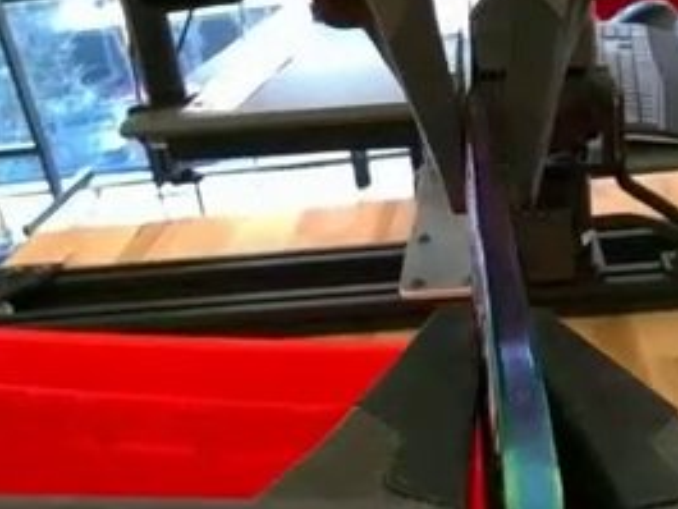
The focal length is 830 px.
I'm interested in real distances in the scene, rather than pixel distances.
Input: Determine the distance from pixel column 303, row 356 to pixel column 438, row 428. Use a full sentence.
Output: The distance from pixel column 303, row 356 to pixel column 438, row 428 is 8.9 inches.
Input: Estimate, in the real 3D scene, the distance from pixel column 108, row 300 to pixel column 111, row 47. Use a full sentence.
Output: In the real scene, pixel column 108, row 300 and pixel column 111, row 47 are separated by 109.8 inches, point to point.
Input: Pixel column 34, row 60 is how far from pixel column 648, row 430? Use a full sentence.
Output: A string stretched from pixel column 648, row 430 to pixel column 34, row 60 would measure 134.1 inches.
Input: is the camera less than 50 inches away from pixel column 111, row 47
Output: No.
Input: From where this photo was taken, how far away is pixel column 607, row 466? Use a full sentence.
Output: In this image, the depth of pixel column 607, row 466 is roughly 2.5 inches.
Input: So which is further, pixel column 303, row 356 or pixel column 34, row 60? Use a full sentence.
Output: Comparing pixel column 303, row 356 with pixel column 34, row 60, the object at greater depth is pixel column 34, row 60.
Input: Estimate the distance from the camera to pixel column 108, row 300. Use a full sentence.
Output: The image puts pixel column 108, row 300 at a depth of 22.5 inches.
